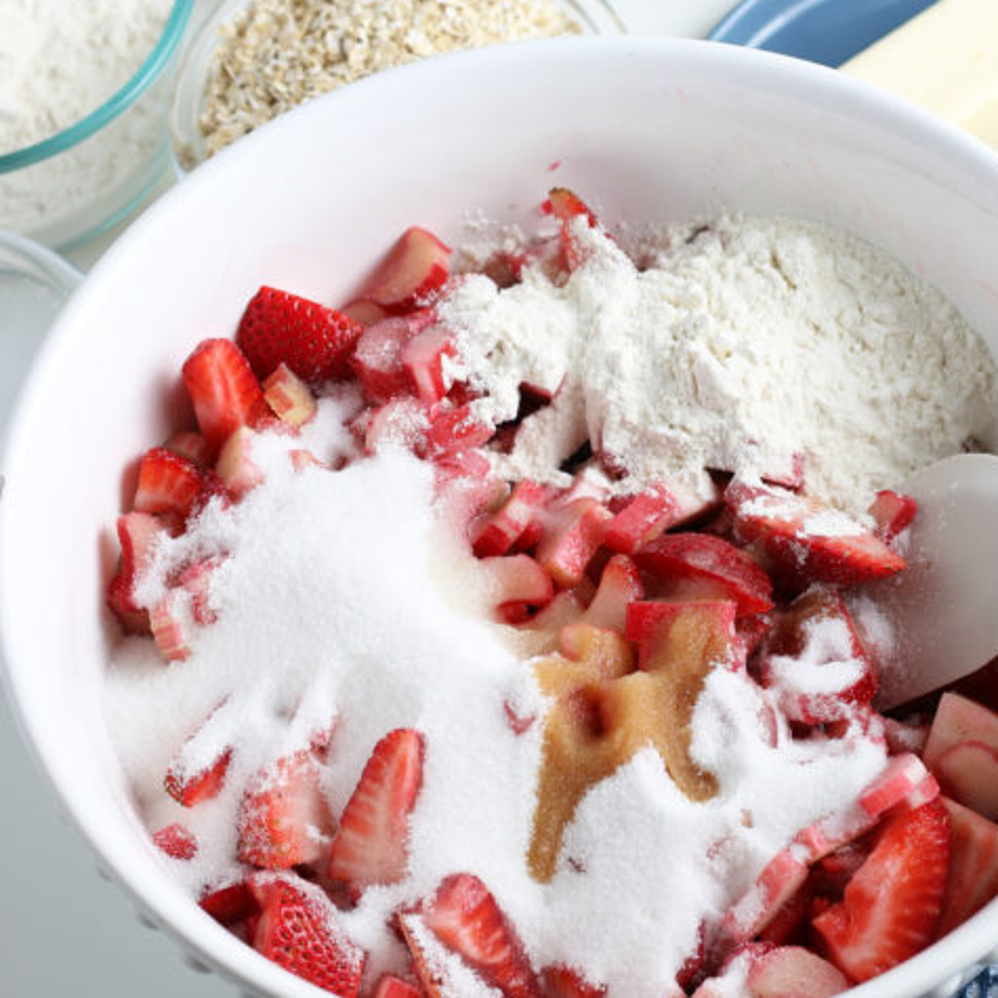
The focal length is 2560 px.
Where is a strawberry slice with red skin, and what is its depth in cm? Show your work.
Pixel: (891, 896)
Edges: (845, 973), (944, 803)
Size in pixels = √((944 - 845)² + (973 - 803)²) = 197 px
Actual size ≈ 3.9 cm
Depth = focal length · actual size / size in pixels = 2560 · 3.9 / 197 = 50.7 cm
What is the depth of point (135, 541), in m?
0.549
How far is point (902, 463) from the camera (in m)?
0.566
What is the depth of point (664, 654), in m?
0.531
